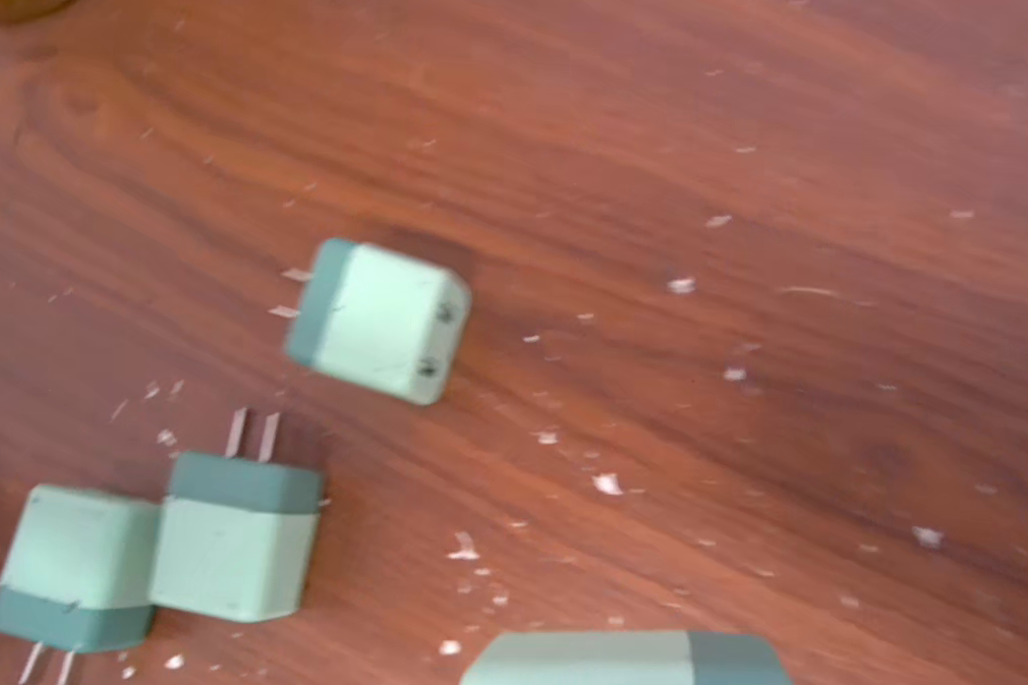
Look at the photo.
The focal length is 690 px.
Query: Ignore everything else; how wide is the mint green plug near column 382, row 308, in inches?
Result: 2.2 in or so.
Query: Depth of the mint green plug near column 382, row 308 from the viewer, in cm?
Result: It's 23.4 cm away.
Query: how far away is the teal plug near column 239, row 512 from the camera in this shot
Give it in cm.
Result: 22.8 cm, roughly.
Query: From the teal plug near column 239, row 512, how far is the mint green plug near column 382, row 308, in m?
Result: My estimate is 0.079 m.
